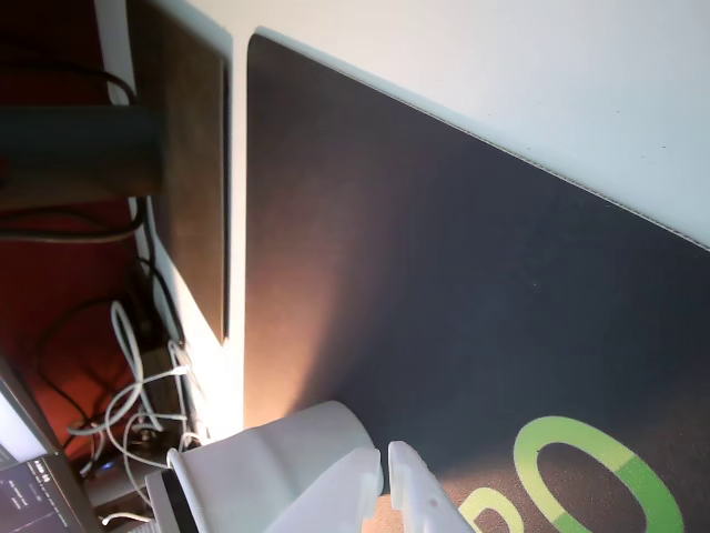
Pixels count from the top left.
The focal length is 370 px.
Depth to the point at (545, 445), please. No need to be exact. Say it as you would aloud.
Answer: Four inches
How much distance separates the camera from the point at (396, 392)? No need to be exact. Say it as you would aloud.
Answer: Six inches
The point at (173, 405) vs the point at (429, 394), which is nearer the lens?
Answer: The point at (429, 394)
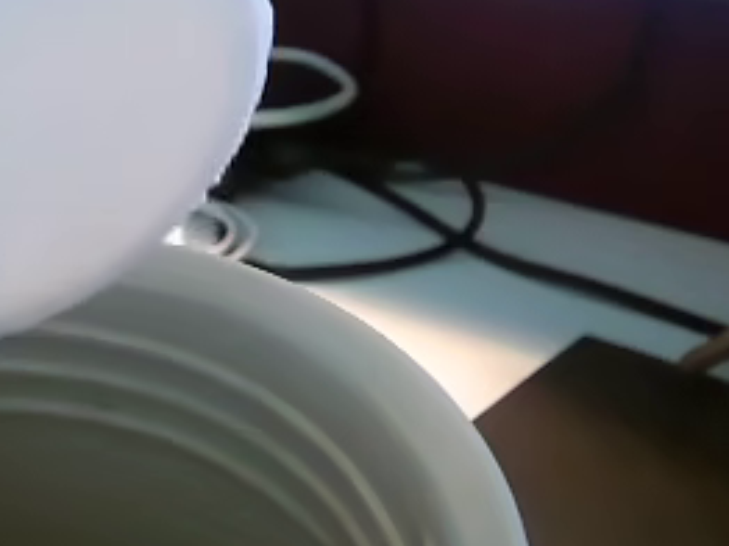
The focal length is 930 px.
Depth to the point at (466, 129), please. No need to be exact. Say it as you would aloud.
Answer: Twenty-one inches
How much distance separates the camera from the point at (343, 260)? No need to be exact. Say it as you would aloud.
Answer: Seventeen inches
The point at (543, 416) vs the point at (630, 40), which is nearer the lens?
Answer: The point at (543, 416)
